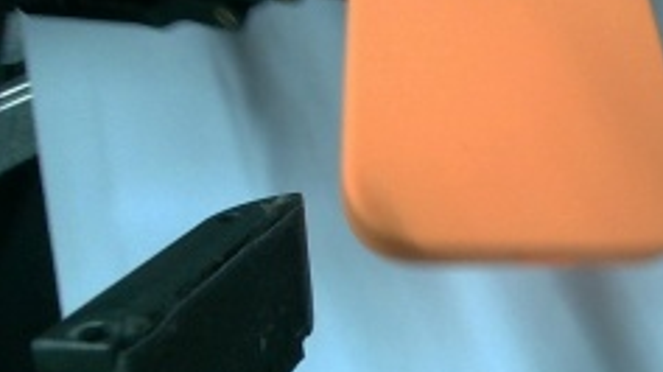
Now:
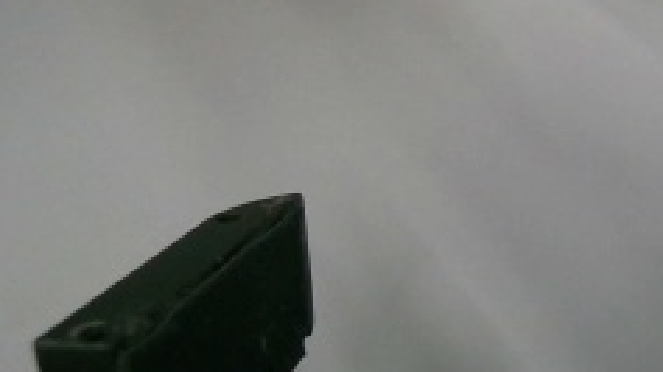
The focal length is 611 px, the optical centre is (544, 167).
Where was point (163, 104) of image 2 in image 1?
[370, 358]
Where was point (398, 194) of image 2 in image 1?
out of view
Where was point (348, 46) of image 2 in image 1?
[523, 326]
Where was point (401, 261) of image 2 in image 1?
out of view
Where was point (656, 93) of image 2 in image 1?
out of view
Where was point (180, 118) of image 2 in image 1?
out of view
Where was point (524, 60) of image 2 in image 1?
out of view
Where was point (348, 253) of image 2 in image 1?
out of view
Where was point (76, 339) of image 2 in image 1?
on the gripper
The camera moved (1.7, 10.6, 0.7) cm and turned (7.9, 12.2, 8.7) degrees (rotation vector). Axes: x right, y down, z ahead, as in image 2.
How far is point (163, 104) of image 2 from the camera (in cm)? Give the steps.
In image 1: (370, 358)
Lens distortion: small
With the camera's turn undone = (370, 358) rotated by (-7.9, -12.2, -8.7) degrees = (246, 517)
Disparity in y = 517 - 104 = 413 px
Pixels from centre = 517 - 167 = 350 px
Depth = (focal length * move down - pixels from centre * move ahead) / disparity = (611 * 10.6 - 350 * 0.7) / 413 = (6476.6 - 245) / 413 = 6231.6 / 413 = 15.1 cm
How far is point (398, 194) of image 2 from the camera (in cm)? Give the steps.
In image 1: out of view, so can't triangulate
Depth by eye: about 13.6 cm
